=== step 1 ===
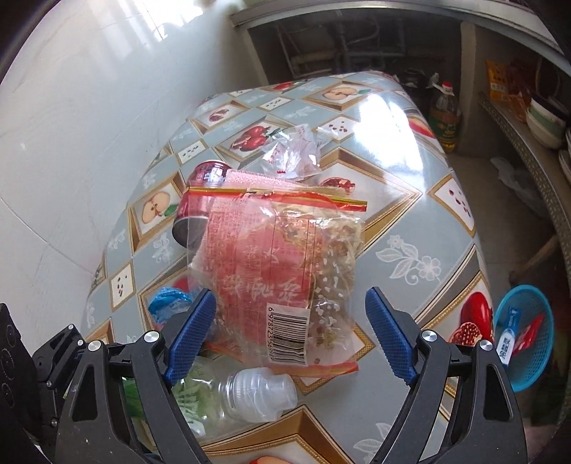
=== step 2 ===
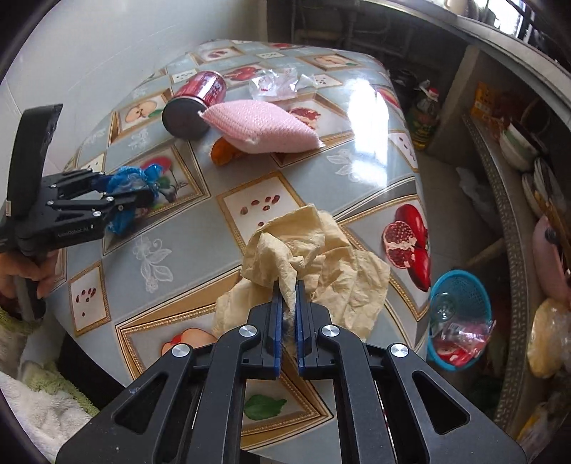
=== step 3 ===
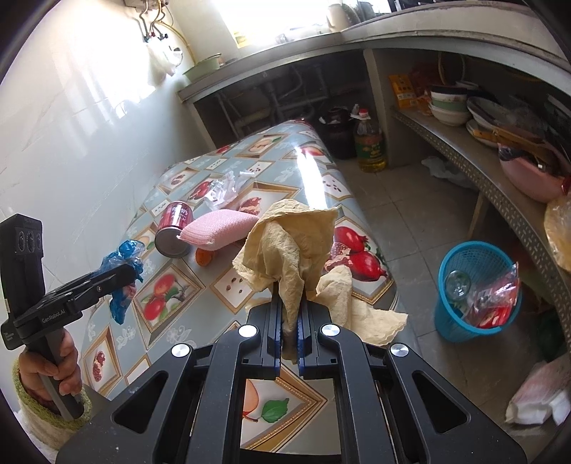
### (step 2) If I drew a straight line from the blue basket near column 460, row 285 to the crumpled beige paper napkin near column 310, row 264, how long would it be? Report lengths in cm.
57.1 centimetres

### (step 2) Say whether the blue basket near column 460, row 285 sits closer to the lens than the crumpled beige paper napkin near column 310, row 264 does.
no

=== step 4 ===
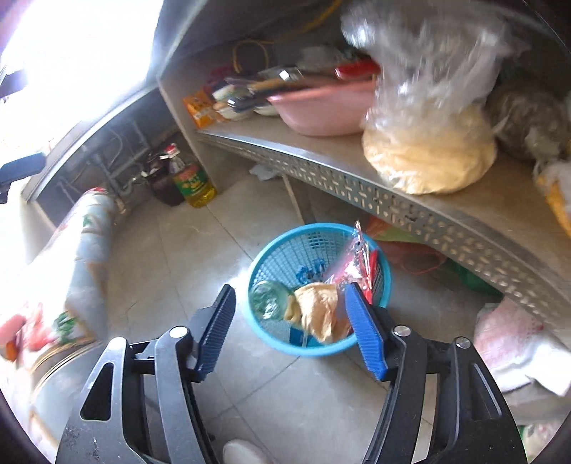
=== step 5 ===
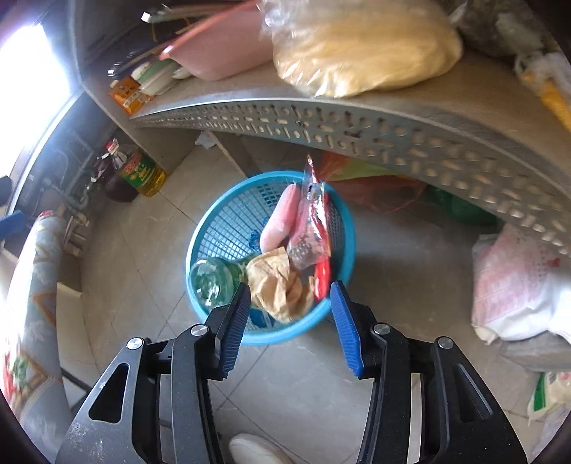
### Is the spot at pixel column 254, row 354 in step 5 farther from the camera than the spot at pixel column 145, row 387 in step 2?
yes

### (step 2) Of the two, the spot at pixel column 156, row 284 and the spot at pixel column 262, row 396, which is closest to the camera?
the spot at pixel column 262, row 396

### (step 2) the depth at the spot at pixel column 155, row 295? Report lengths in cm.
15.1 centimetres

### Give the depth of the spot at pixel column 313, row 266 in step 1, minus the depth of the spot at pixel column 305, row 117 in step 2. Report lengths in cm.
-12.8 centimetres

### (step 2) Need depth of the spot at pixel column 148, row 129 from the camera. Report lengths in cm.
25.4 centimetres

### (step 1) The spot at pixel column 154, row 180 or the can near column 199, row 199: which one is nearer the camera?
the can near column 199, row 199

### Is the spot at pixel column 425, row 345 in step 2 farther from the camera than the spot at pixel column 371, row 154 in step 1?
no

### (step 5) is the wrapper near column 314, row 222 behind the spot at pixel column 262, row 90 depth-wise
yes

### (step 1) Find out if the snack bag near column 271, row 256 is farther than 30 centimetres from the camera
no

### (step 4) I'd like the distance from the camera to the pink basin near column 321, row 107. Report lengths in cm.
28.9 centimetres

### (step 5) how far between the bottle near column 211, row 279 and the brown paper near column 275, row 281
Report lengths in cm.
8.8 centimetres

